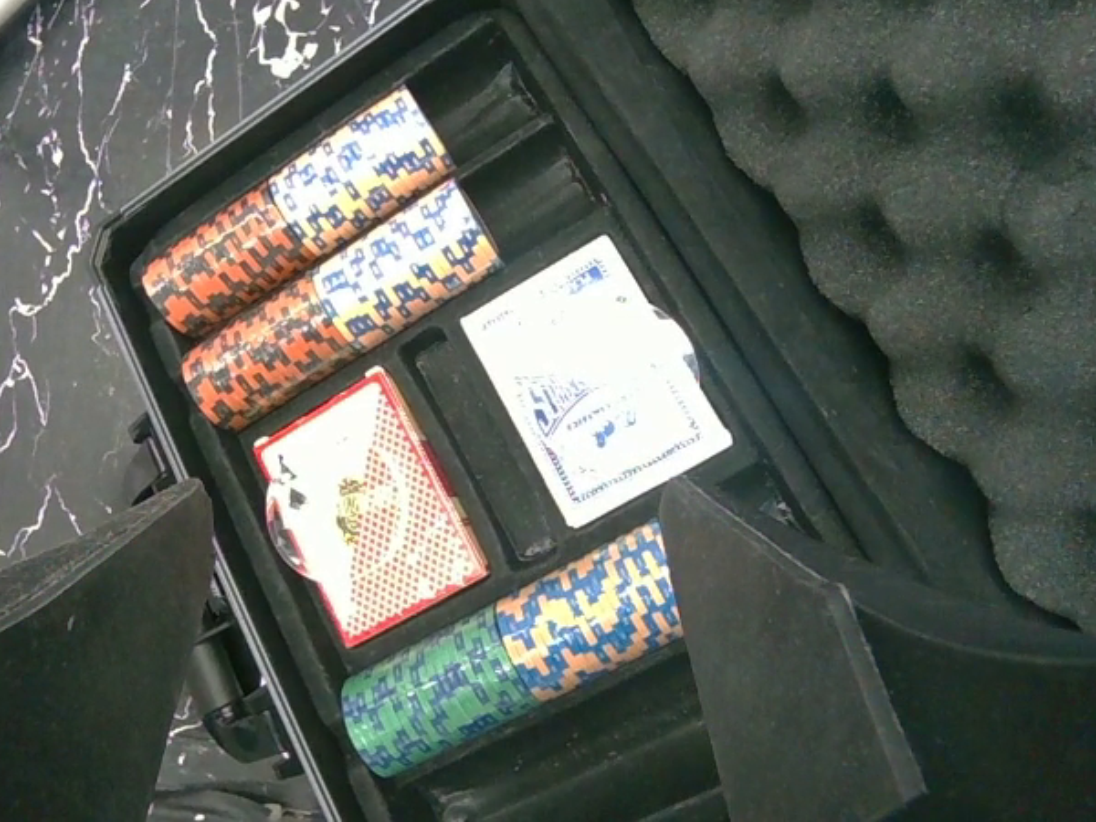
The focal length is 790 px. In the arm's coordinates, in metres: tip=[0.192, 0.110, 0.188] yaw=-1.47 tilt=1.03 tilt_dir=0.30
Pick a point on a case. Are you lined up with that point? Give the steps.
Case: at (569, 117)
Where the gripper would land if lowered straight down: (567, 491)
Error right in the picture ≈ 0.008 m
Error up in the picture ≈ 0.136 m
Picture right, in the arm's axes = (cos(yaw), sin(yaw)) = (cos(-1.47), sin(-1.47)) = (0.101, -0.995)
Picture up, in the arm's axes = (-sin(yaw), cos(yaw)) = (0.995, 0.101)
Move = error right × picture right + error up × picture up = 0.008 × (0.101, -0.995) + 0.136 × (0.995, 0.101) = (0.136, 0.006) m
New position = tip + move = (0.192, 0.110) + (0.136, 0.006) = (0.328, 0.116) m
Distance to move = √(0.136² + 0.006²) = 0.136 m
Lined up (within 0.02 m)? 0.136 ≥ 0.02, so no
